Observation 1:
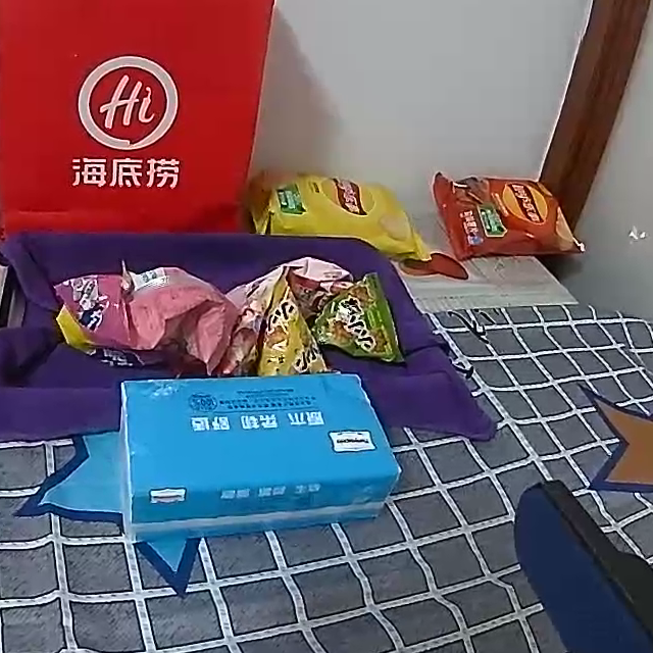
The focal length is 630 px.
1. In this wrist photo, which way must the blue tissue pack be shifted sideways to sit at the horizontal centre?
right
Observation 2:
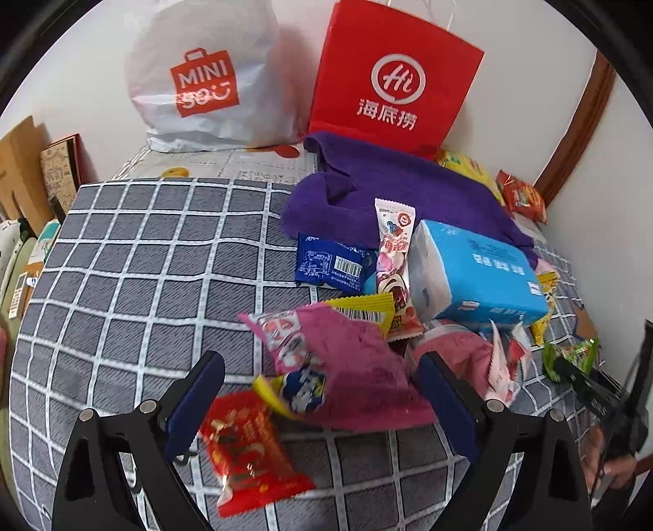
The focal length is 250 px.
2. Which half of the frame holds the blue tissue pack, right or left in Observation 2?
right
